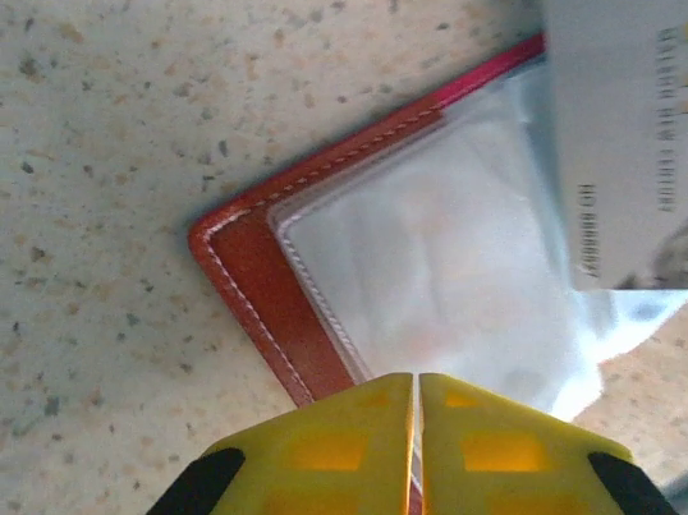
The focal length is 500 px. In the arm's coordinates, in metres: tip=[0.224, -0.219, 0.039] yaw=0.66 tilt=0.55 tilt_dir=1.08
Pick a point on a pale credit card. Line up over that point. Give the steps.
Pale credit card: pixel (678, 101)
Spot straight below the gripper: (360, 336)
Gap right in the image ≈ 0.055 m
Gap up in the image ≈ 0.053 m
Image right, in the arm's axes = (cos(yaw), sin(yaw)) = (cos(0.66), sin(0.66)) = (0.790, 0.613)
Image up, in the arm's axes = (-sin(yaw), cos(yaw)) = (-0.613, 0.790)
Move = gap right × image right + gap up × image up = 0.055 × (0.790, 0.613) + 0.053 × (-0.613, 0.790) = (0.011, 0.076) m
Target = tip + move = (0.224, -0.219) + (0.011, 0.076) = (0.235, -0.143) m
Length of the move = √(0.011² + 0.076²) = 0.077 m
Lined up already (within 0.02 m)? 0.077 ≥ 0.02, so no
